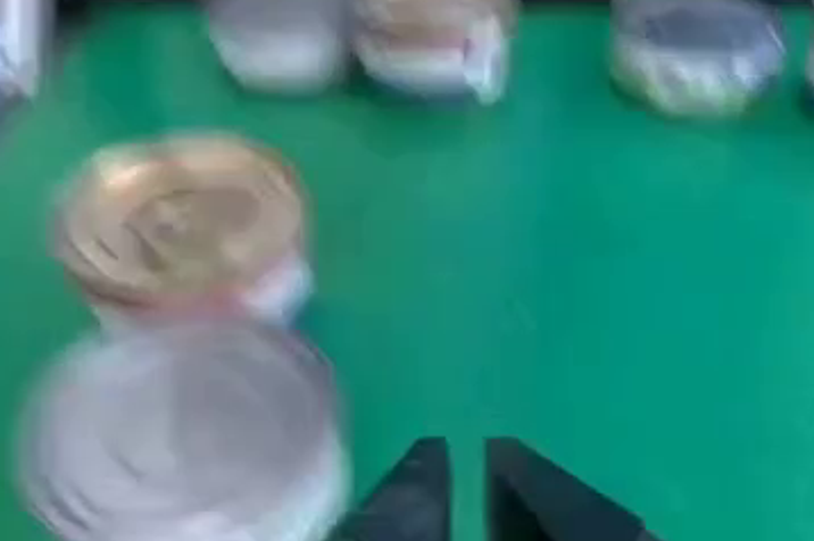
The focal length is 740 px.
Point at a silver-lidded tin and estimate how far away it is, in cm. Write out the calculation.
Pixel: (696, 57)
Opposite edges: (613, 45), (783, 52)
Size in the image = √((783 - 613)² + (52 - 45)²) = 170 px
Physical size ≈ 8.5 cm
Distance from the camera = focal length × physical size / size in the image = 740 × 8.5 / 170 = 37.0 cm
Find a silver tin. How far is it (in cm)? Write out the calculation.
Pixel: (187, 473)
Opposite edges: (24, 489), (340, 438)
Size in the image = √((340 - 24)² + (489 - 438)²) = 320 px
Physical size ≈ 8.5 cm
Distance from the camera = focal length × physical size / size in the image = 740 × 8.5 / 320 = 19.7 cm
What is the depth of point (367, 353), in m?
0.26
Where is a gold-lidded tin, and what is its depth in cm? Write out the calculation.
Pixel: (180, 214)
Opposite edges: (53, 232), (303, 225)
Size in the image = √((303 - 53)² + (232 - 225)²) = 250 px
Physical size ≈ 8.5 cm
Distance from the camera = focal length × physical size / size in the image = 740 × 8.5 / 250 = 25.2 cm
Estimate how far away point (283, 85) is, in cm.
39.8
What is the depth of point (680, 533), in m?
0.21
